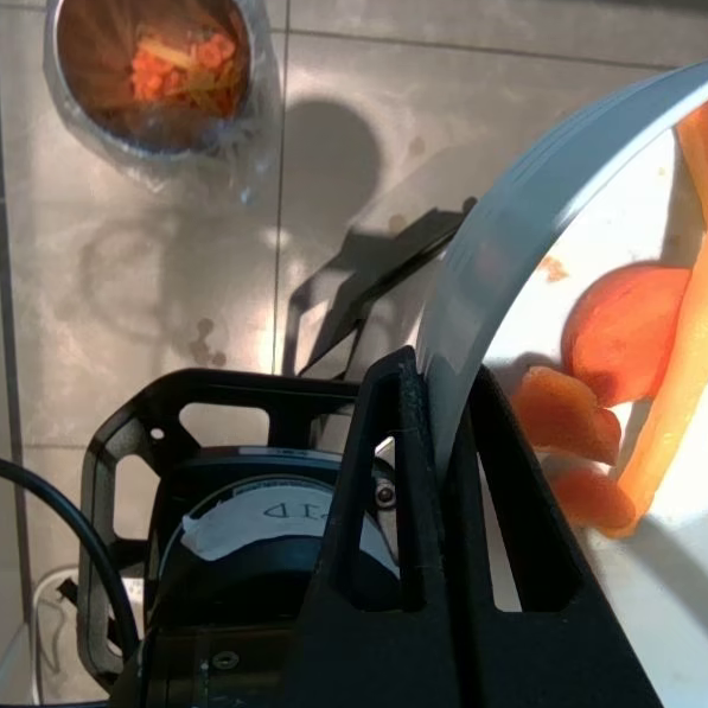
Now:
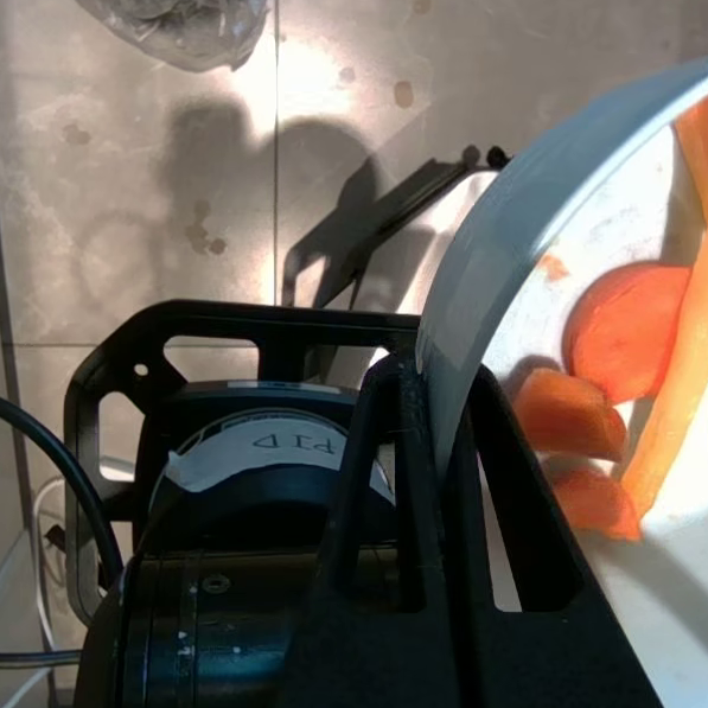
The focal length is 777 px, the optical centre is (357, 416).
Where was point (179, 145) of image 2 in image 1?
[187, 260]
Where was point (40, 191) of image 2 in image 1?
[55, 306]
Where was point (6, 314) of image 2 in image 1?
[17, 417]
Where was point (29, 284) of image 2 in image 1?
[40, 389]
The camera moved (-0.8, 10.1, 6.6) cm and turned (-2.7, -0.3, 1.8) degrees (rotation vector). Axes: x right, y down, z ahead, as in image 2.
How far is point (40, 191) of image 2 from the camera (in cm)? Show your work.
In image 1: (55, 306)
Lens distortion: small
Corrected for the turn = (55, 306) rotated by (2.7, 0.3, -1.8) degrees = (54, 278)
Shift in y = 278 − 191 = 87 px
Pixels from centre = 278 − 416 = -138 px
Depth = (focal length × move down − pixels from centre × move ahead) ÷ shift = (777 × 10.1 − (-138) × 6.6) ÷ 87 = (7847.7 − (-910.8)) ÷ 87 = 8758.5 ÷ 87 = 100.7 cm
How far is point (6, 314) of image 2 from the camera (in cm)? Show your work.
In image 1: (17, 417)
Lens distortion: small
Corrected for the turn = (17, 417) rotated by (2.7, 0.3, -1.8) degrees = (21, 391)
Shift in y = 391 − 314 = 77 px
Pixels from centre = 391 − 416 = -25 px
Depth = (focal length × move down − pixels from centre × move ahead) ÷ shift = (777 × 10.1 − (-25) × 6.6) ÷ 77 = (7847.7 − (-165)) ÷ 77 = 8012.7 ÷ 77 = 104.1 cm
